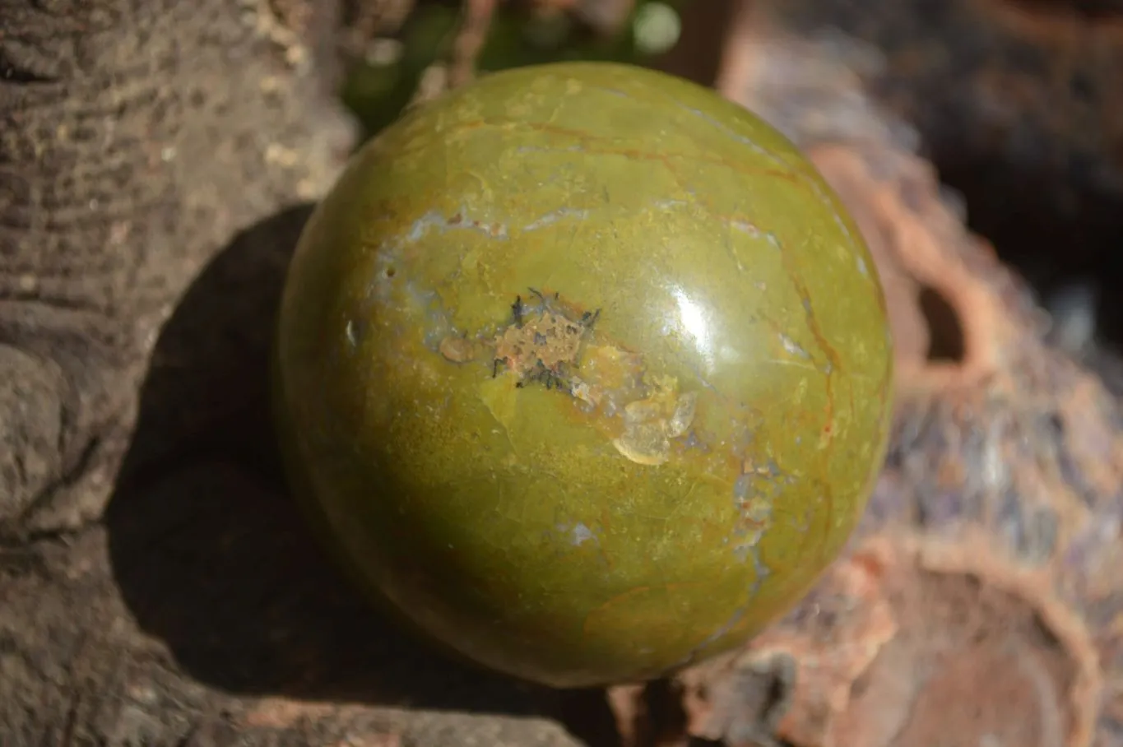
A gripper closing on the green opal sphere needs an opening of about seven centimetres.
